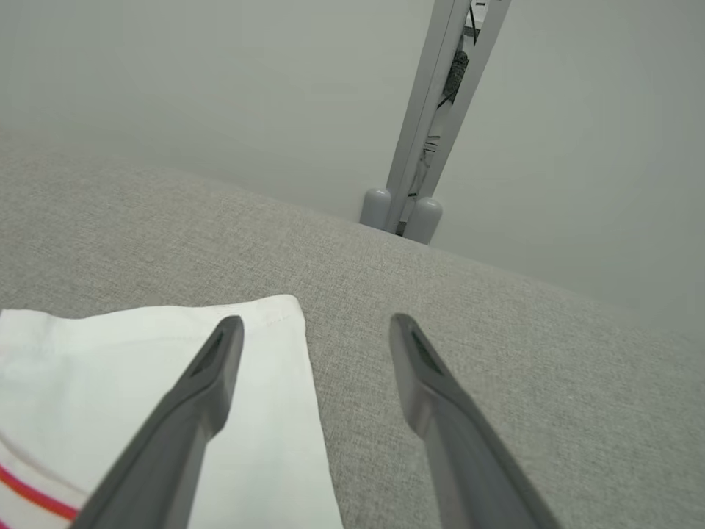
<question>Say which is nearer to the lens: the point at column 190, row 158 or the point at column 67, row 490. Answer in a sentence.</question>
<answer>It's the point at column 67, row 490.</answer>
<question>Depth difference? the point at column 145, row 100 vs. the point at column 561, row 52. Tell me briefly.</question>
<answer>6.3 inches.</answer>
<question>What depth would a depth sensor at the camera report for the point at column 491, row 303? Tell me briefly.</question>
<answer>Estimated at 9.1 inches.</answer>
<question>Would you say the point at column 314, row 475 or the point at column 429, row 267 is farther from the camera? Answer in a sentence.</question>
<answer>My answer is the point at column 429, row 267.</answer>
